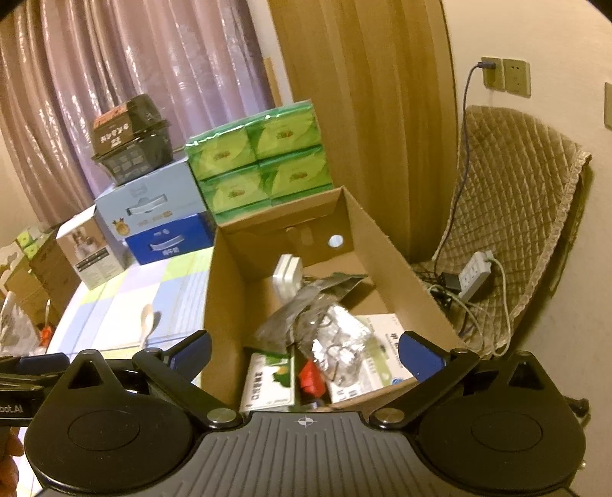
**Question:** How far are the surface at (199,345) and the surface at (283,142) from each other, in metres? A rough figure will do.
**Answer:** 0.48 metres

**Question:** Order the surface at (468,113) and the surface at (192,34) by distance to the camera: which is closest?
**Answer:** the surface at (468,113)

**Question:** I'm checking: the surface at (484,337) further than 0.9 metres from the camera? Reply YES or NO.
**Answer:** NO

